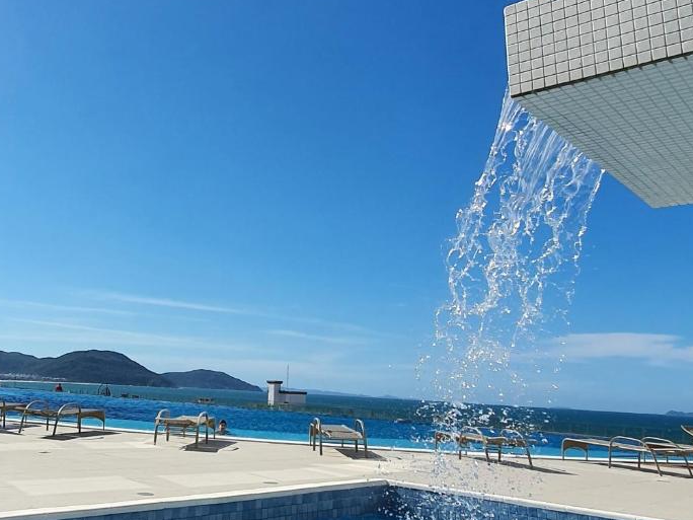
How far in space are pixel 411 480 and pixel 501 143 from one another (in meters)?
4.49

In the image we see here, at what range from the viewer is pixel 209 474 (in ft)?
23.5

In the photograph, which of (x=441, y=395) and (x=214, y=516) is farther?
(x=441, y=395)

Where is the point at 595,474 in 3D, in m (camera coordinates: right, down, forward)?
(4.20, 3.68, 10.07)

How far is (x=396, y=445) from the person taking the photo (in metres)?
16.2

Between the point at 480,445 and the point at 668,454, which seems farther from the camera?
the point at 480,445

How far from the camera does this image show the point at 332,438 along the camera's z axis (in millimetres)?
11452

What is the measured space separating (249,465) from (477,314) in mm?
4023

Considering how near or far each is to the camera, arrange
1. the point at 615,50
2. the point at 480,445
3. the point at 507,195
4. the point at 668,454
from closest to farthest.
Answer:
the point at 615,50
the point at 507,195
the point at 668,454
the point at 480,445

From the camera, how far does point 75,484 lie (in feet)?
19.0

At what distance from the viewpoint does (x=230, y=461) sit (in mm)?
8687

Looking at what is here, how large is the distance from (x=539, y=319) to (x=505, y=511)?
2843 mm

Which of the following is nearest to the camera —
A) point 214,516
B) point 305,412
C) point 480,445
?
point 214,516

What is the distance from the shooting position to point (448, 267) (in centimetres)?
805

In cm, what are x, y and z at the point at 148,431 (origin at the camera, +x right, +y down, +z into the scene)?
(-485, 420, 1336)

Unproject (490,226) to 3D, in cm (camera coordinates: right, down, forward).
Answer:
(174, -39, 730)

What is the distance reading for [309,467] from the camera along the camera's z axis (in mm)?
8643

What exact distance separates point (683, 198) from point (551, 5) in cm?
334

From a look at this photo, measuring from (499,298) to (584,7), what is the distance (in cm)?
442

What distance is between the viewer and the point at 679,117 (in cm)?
457

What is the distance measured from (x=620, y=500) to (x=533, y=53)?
19.1ft

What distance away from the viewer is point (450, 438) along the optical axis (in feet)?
40.6

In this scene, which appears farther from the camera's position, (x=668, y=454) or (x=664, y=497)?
(x=668, y=454)
